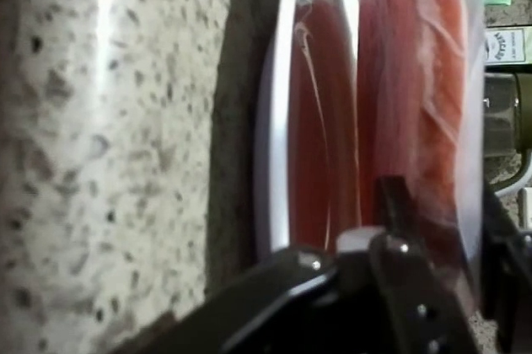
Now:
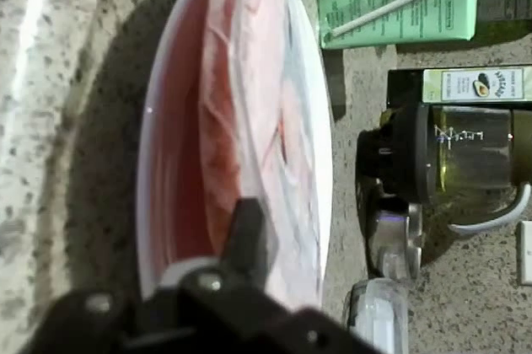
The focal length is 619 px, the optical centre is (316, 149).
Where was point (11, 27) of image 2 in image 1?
[88, 32]
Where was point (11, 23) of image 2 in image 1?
[88, 25]
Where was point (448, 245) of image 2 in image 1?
hidden
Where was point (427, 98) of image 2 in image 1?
hidden
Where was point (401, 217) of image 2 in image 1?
hidden
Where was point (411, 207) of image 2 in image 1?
hidden
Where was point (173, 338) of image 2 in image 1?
on the gripper
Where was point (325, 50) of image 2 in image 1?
hidden
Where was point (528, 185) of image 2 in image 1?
out of view
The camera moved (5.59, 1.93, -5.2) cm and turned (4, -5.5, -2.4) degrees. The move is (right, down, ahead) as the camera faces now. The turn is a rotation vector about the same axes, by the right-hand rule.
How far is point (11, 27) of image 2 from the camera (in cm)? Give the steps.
Match in image 1: (88, 32)
Lens distortion: small
With the camera's turn undone = (88, 32) rotated by (-4, 5.5, 2.4) degrees = (159, 71)
Shift in x = 159 - 11 = 148 px
Pixels from centre = 159 - 316 = -157 px
Depth = (focal length * move right - pixels from centre * move ahead) / shift = (619 * 5.59 - (-157) * (-5.2)) / 148 = (3460.21 - 816.4) / 148 = 2643.81 / 148 = 17.9 cm
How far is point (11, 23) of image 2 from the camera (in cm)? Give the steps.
Match in image 1: (88, 25)
Lens distortion: small
With the camera's turn undone = (88, 25) rotated by (-4, 5.5, 2.4) degrees = (160, 65)
Shift in x = 160 - 11 = 149 px
Pixels from centre = 160 - 316 = -156 px
Depth = (focal length * move right - pixels from centre * move ahead) / shift = (619 * 5.59 - (-156) * (-5.2)) / 149 = (3460.21 - 811.2) / 149 = 2649.01 / 149 = 17.8 cm
